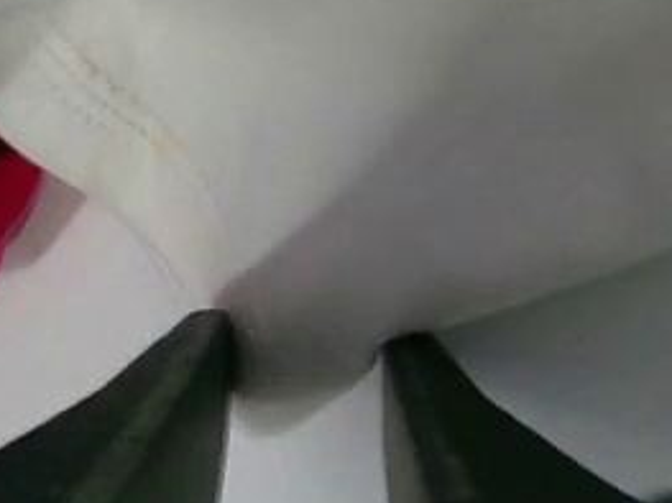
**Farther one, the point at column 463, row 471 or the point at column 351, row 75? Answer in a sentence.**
Looking at the point at column 463, row 471 and the point at column 351, row 75, the one further back is the point at column 351, row 75.

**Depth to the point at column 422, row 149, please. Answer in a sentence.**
Along the camera's viewing axis, the point at column 422, row 149 is 5.1 inches out.

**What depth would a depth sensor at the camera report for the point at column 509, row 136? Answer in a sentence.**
From the lens, the point at column 509, row 136 is about 4.8 inches away.

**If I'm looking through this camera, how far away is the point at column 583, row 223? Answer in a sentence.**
The distance from the camera to the point at column 583, row 223 is 4.9 inches.

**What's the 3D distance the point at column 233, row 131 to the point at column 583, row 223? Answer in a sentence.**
As the crow flies, the point at column 233, row 131 to the point at column 583, row 223 is 2.0 inches.

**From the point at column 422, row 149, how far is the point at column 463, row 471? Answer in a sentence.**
The real-world distance between the point at column 422, row 149 and the point at column 463, row 471 is approximately 2.0 inches.

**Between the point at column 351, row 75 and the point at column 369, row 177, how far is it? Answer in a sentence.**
The actual distance between the point at column 369, row 177 and the point at column 351, row 75 is close to 0.6 inches.

